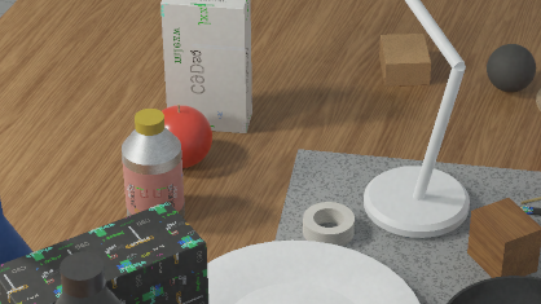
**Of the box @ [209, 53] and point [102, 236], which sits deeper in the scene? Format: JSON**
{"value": "box @ [209, 53]"}

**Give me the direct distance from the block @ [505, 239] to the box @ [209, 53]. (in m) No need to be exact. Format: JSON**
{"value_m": 0.4}

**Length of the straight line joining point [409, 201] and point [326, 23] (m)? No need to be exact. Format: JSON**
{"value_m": 0.4}

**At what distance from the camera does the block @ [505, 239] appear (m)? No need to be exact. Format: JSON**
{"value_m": 1.4}

